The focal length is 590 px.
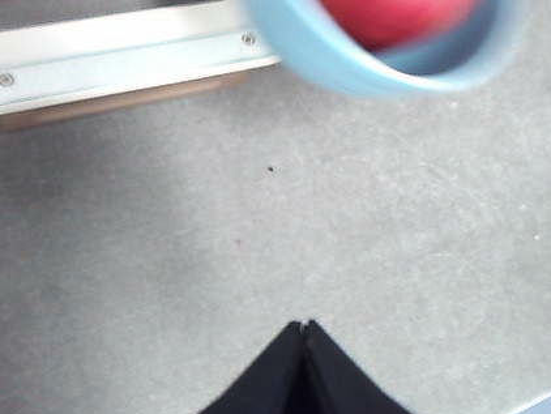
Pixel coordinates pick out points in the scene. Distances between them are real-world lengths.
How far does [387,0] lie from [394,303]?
6.74 inches

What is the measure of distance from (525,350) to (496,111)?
16.4cm

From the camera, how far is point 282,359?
0.108 m

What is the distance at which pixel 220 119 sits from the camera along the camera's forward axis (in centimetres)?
35.1

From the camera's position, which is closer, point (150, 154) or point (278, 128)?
point (150, 154)

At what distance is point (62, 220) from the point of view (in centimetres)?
30.9

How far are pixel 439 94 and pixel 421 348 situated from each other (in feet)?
0.567

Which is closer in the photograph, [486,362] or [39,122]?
[39,122]

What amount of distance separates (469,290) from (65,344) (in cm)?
23.1

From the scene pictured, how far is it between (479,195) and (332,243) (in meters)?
0.112

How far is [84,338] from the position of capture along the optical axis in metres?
0.292

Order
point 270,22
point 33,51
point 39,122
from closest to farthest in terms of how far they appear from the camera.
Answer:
1. point 270,22
2. point 33,51
3. point 39,122

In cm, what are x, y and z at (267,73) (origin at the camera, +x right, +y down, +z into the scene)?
(-0.5, -8.3, 37.0)

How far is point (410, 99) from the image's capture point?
393 millimetres

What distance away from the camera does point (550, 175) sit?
1.330ft

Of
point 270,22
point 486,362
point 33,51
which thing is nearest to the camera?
point 270,22

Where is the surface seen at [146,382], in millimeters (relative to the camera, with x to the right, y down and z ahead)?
(-63, 86, 293)

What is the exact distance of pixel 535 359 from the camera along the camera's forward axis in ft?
1.167

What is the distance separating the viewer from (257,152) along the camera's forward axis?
351 millimetres

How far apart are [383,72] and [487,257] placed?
0.188m

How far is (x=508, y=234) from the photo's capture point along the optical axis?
0.380m

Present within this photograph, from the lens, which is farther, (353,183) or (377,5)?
(353,183)

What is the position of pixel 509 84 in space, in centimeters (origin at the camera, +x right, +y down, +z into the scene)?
(16.8, -8.8, 42.2)
